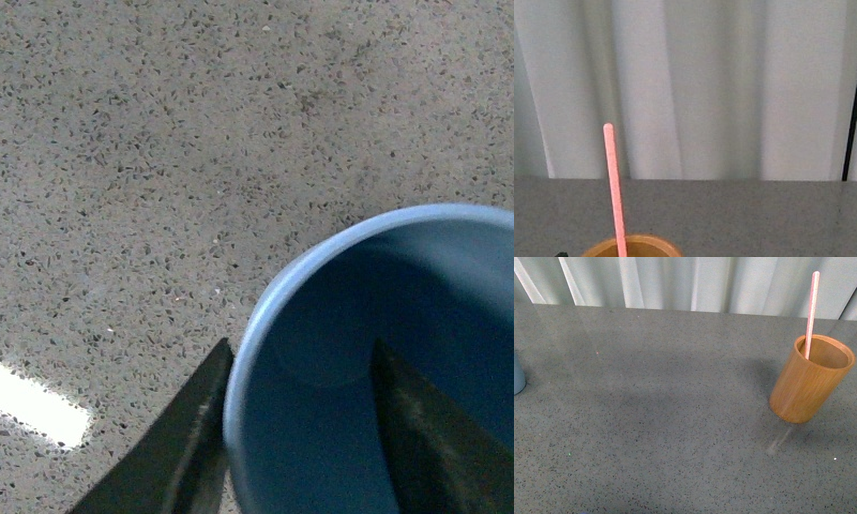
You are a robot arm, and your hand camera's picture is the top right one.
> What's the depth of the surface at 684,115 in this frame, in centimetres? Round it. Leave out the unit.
62
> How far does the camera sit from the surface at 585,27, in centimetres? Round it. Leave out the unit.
60
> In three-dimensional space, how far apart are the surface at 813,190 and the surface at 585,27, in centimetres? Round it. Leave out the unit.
38
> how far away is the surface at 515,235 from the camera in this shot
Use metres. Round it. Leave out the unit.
0.56
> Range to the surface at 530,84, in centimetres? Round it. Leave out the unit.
61
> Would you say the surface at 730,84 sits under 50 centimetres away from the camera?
No
